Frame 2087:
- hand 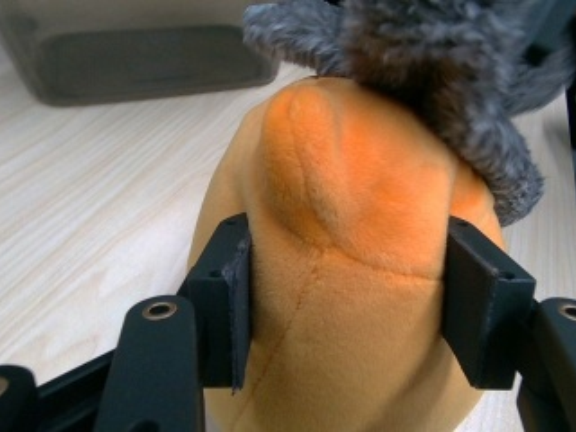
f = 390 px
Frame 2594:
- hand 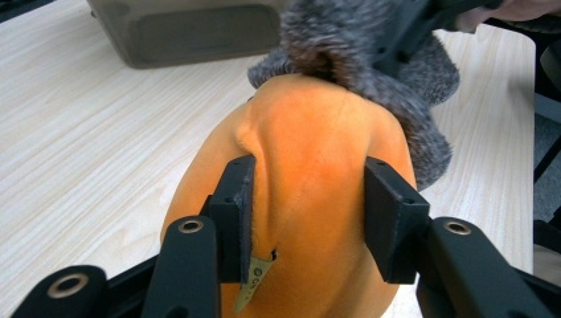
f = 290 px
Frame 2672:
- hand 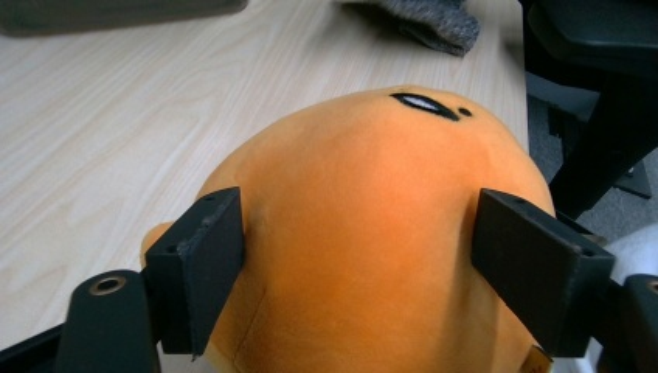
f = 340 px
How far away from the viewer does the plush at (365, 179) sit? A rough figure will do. 8 centimeters.
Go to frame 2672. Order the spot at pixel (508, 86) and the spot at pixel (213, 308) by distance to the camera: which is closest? The spot at pixel (213, 308).
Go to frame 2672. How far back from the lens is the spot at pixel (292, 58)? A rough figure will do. 28 centimeters.
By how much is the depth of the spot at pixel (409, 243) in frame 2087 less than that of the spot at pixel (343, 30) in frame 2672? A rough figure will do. 23 centimeters.
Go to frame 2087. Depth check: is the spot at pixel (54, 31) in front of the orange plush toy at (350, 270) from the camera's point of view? No.
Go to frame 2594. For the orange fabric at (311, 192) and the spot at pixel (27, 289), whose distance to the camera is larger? The spot at pixel (27, 289).
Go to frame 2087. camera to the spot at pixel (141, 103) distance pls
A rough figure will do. 31 centimeters.
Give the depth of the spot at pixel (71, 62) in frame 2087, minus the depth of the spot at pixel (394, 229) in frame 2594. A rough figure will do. 21 centimeters.
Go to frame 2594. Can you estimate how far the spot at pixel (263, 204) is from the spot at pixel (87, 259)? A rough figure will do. 17 centimeters.
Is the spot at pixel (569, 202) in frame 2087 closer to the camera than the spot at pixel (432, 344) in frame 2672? No.
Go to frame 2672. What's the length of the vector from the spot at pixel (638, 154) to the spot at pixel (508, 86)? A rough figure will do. 21 centimeters.
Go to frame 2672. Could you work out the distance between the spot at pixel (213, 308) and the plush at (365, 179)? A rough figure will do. 5 centimeters.
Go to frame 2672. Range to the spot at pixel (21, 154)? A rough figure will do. 19 centimeters.
